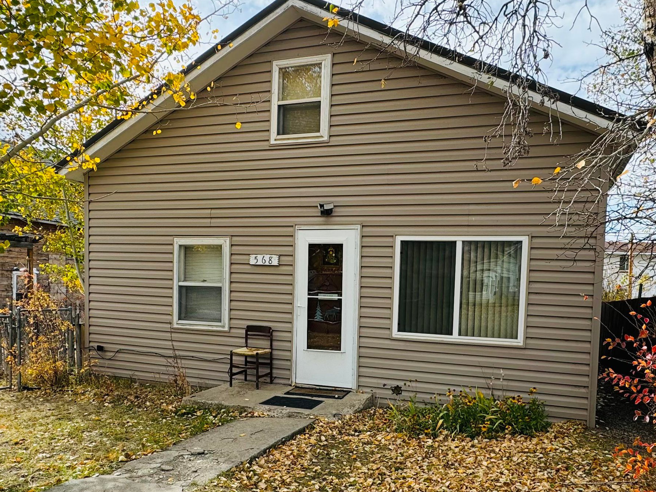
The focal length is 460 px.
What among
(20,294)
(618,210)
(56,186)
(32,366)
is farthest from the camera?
(20,294)

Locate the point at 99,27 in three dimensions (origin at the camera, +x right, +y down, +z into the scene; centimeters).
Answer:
(-284, -273, 628)

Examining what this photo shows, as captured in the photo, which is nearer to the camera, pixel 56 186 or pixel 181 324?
pixel 181 324

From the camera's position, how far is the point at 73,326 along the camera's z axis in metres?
8.65

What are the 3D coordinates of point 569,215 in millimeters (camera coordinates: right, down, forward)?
(3200, -402, 5822)

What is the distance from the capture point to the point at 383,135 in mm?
6829

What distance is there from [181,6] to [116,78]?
1.98 m

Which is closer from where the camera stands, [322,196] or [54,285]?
[322,196]

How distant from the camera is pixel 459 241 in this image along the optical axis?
6349 mm

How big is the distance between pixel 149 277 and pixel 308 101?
414 centimetres

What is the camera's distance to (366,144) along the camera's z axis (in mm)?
6926

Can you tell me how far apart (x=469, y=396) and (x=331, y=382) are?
215 cm

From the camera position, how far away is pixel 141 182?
8528mm

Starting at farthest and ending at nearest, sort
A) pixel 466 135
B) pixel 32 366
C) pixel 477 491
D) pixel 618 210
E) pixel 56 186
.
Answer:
pixel 56 186
pixel 32 366
pixel 466 135
pixel 618 210
pixel 477 491

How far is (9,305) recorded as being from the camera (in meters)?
9.54

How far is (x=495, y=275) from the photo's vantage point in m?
6.20

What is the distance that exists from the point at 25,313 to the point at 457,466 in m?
7.56

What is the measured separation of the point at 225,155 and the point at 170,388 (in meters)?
4.00

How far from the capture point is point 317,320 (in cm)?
714

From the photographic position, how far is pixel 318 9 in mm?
6969

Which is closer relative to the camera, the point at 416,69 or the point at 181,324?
the point at 416,69

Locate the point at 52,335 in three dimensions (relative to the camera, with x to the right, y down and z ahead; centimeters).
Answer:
(-471, 158, 827)

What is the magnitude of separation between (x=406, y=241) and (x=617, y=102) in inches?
121
